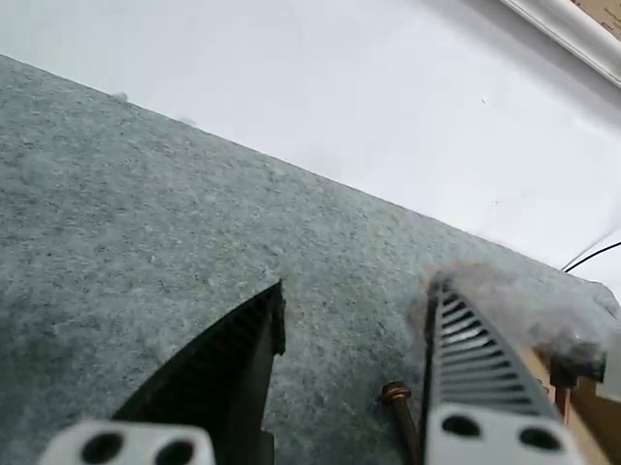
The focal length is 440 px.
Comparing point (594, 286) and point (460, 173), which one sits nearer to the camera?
point (460, 173)

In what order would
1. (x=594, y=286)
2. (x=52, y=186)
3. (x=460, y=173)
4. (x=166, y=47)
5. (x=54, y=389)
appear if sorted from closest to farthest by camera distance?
(x=54, y=389)
(x=52, y=186)
(x=166, y=47)
(x=460, y=173)
(x=594, y=286)

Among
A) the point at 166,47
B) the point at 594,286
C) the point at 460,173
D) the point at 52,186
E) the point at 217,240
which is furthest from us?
the point at 594,286

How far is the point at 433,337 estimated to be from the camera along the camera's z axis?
10.4cm

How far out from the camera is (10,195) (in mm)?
254

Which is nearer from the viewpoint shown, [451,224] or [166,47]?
[166,47]

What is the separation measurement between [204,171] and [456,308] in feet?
0.984

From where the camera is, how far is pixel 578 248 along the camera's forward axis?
0.627 metres

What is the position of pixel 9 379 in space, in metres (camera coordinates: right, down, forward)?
(-0.126, 0.062, 0.182)

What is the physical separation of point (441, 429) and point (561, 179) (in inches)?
21.95

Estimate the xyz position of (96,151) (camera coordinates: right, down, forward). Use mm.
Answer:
(-158, -59, 324)

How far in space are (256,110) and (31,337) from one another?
0.291 m

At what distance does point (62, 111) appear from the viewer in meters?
0.339

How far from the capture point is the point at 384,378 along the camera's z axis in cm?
29.4

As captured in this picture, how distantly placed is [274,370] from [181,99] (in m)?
0.274

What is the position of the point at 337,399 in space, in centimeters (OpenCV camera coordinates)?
(1.6, 10.0, 26.0)

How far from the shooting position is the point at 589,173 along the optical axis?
54.1cm

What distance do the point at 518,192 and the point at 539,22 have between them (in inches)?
8.11

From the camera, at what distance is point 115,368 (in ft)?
0.684

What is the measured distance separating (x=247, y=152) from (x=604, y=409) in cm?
39.2

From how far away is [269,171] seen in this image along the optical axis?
43.3cm

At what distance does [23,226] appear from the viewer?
0.243 metres

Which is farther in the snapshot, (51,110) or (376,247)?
(376,247)
